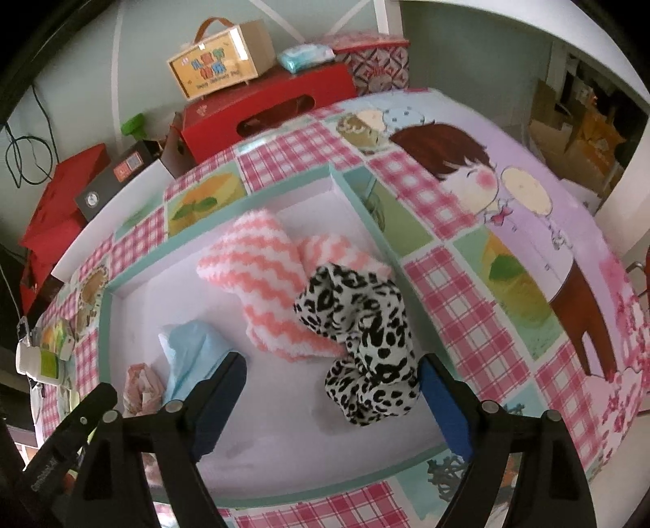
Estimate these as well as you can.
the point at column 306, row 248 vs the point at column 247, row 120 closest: The point at column 306, row 248
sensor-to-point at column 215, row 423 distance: 7 cm
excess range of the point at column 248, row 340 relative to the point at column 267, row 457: 4 cm
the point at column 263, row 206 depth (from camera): 22 cm
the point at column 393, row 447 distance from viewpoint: 13 cm
